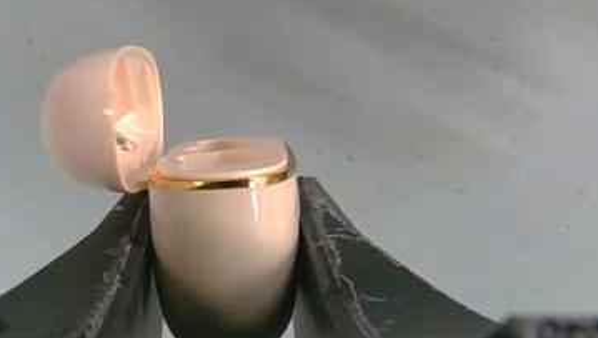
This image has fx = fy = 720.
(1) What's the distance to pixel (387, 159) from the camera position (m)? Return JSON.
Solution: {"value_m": 0.41}
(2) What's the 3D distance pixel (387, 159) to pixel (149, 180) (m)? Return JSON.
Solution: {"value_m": 0.31}
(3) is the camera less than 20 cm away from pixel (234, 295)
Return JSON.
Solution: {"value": true}
